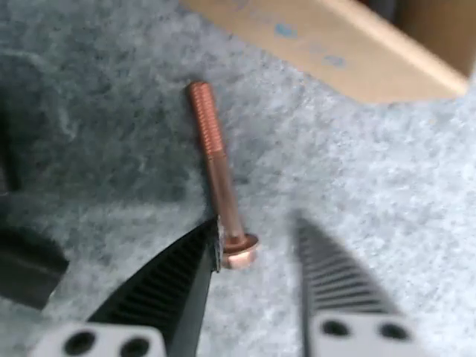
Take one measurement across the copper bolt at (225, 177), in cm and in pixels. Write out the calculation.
Actual size ~ 7.4 cm
Endpoints: (207, 83), (243, 266)
Size in the image = sqrt((243 - 207)**2 + (266 - 83)**2) = 187 px
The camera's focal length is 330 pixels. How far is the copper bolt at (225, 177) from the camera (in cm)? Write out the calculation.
Distance = focal length * actual size / size in the image = 330 * 7.4 / 187 = 13.1 cm
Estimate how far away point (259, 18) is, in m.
0.113
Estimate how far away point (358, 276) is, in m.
0.094
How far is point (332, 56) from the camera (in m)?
0.120
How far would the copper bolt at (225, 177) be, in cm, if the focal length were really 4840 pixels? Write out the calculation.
Distance = focal length * actual size / size in the image = 4840 * 7.4 / 187 = 191.5 cm
